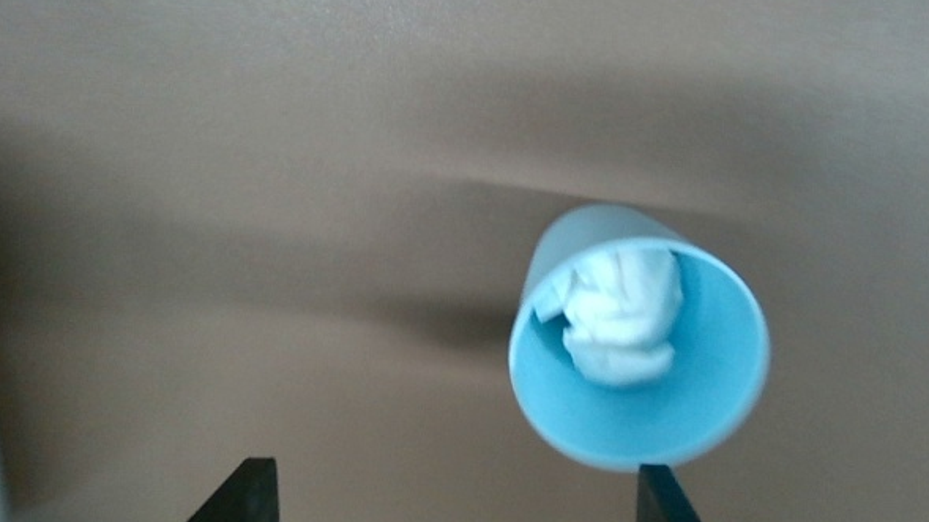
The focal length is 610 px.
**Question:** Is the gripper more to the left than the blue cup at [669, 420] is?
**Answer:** yep

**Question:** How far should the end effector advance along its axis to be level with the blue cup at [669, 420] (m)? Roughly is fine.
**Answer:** around 0.05 m

